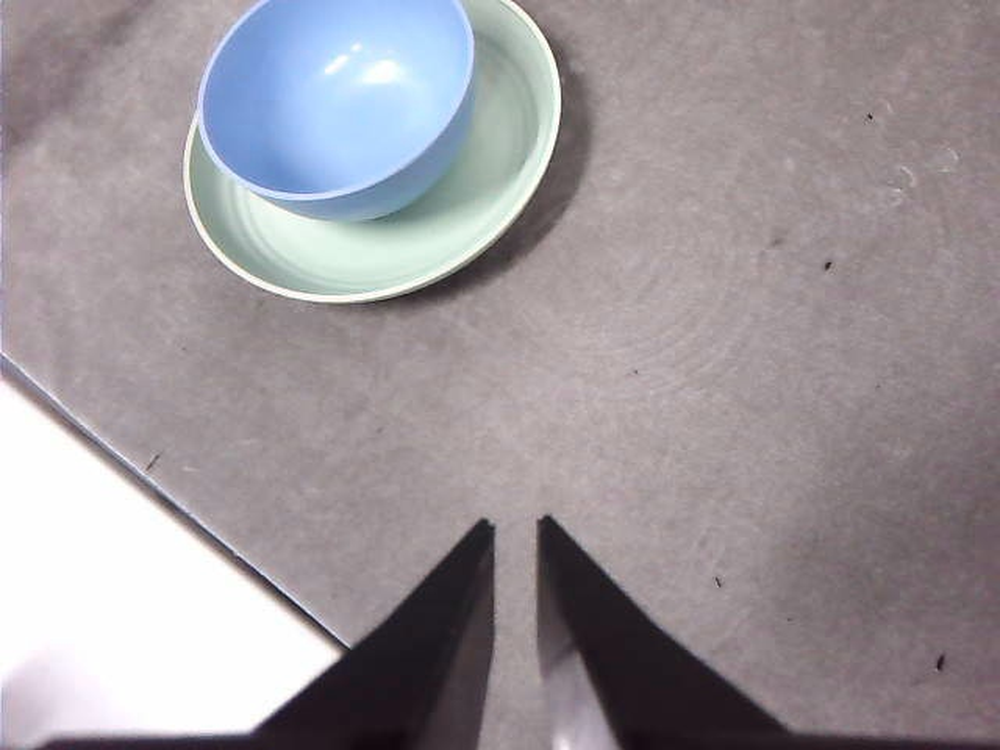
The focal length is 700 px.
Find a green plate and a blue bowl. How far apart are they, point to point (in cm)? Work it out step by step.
Green plate: at (297, 257), depth ≈ 36.3 cm
Blue bowl: at (335, 102), depth ≈ 38.1 cm
Difference in the image plane ≈ 8.8 cm
Depth difference = 38.1 - 36.3 = 1.8 cm
Distance = sqrt(difference in the image plane^2 + depth difference^2) = sqrt(8.8^2 + 1.8^2) = 9.0 cm
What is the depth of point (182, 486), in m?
0.337
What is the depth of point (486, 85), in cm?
37.0
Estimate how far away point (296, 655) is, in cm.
30.1
